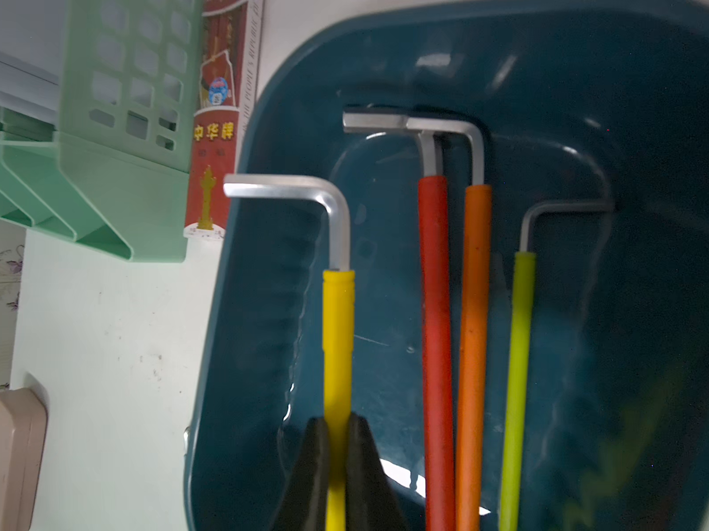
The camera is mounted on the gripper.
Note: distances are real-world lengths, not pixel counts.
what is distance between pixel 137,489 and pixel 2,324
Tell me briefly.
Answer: Looks like 13.7 inches.
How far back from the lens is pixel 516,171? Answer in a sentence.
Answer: The camera is 5.8 inches from pixel 516,171.
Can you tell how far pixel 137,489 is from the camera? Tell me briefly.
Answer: Roughly 10.1 inches from the viewpoint.
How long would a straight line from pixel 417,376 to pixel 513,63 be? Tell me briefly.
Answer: Somewhere around 5.3 inches.
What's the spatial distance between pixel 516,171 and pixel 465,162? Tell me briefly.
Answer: Looks like 0.9 inches.
